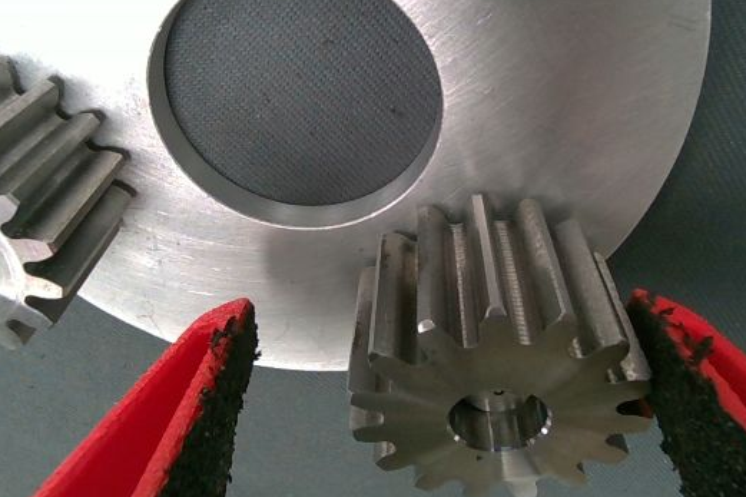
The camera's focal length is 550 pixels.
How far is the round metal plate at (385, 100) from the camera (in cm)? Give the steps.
True span ≈ 10.9 cm
Opposite edges: (65, 100), (695, 100)
Apparent span = 695 − 65 = 630 px
Distance from the camera = focal length × true span ÷ apparent span = 550 × 10.9 ÷ 630 = 9.5 cm
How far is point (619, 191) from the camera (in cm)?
10.4
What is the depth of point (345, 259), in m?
0.113
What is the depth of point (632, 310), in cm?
8.8
